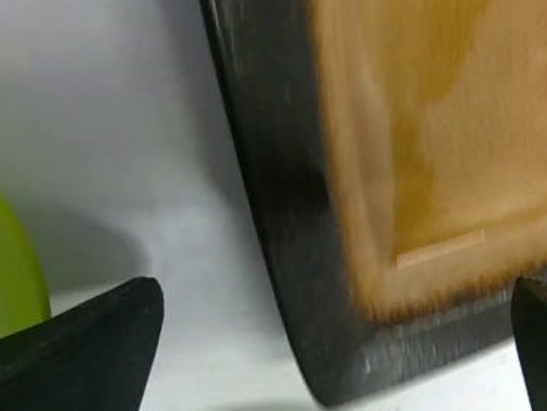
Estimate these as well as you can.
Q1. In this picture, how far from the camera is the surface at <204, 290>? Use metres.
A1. 0.17 m

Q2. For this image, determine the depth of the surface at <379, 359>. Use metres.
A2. 0.17 m

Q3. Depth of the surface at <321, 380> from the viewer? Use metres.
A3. 0.17 m

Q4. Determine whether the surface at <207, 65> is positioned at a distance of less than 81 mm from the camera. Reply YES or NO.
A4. NO

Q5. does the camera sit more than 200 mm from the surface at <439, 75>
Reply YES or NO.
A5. NO

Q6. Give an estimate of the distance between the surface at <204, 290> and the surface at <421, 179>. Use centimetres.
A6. 7 cm

